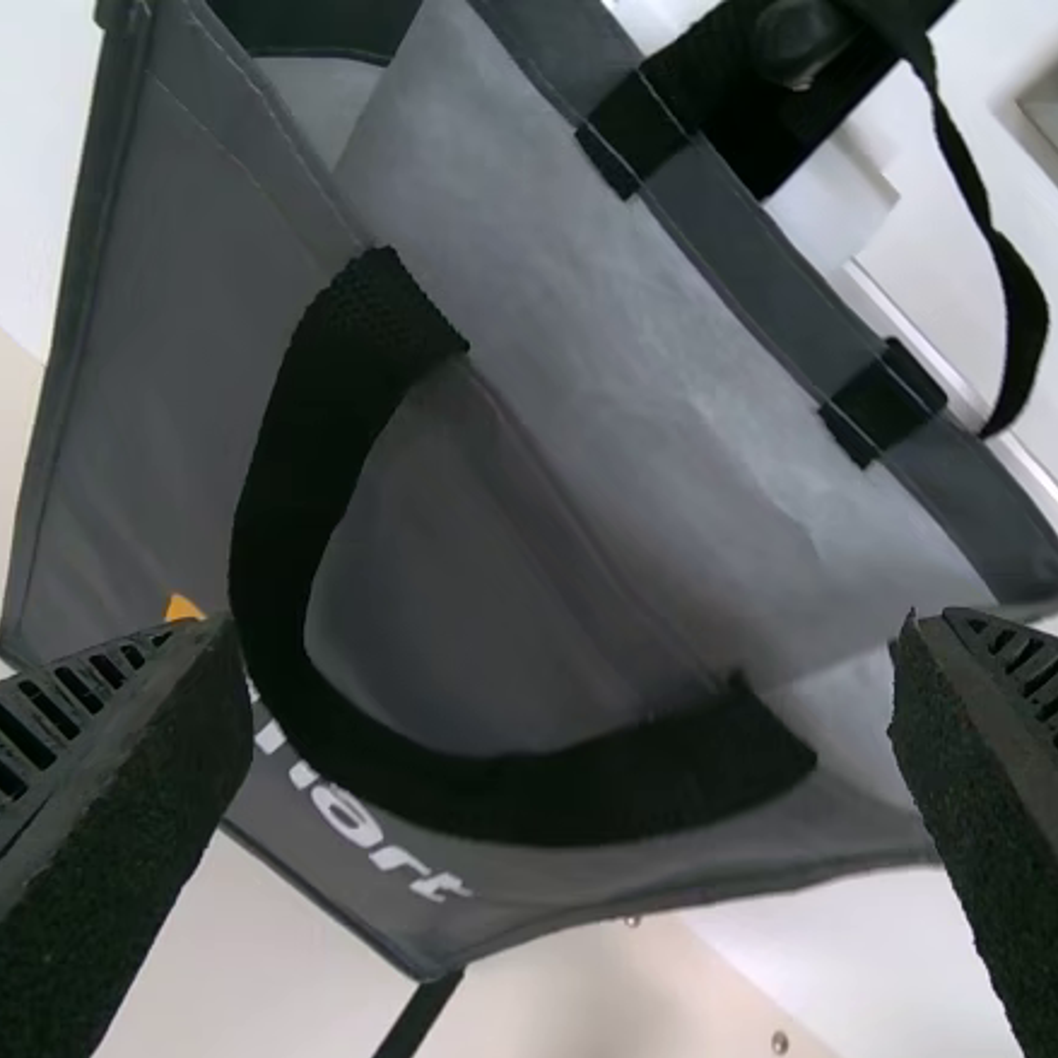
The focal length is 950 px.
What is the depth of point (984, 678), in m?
0.099
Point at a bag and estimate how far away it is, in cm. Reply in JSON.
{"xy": [582, 704], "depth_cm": 24.0}
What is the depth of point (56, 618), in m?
0.408
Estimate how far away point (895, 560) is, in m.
0.327
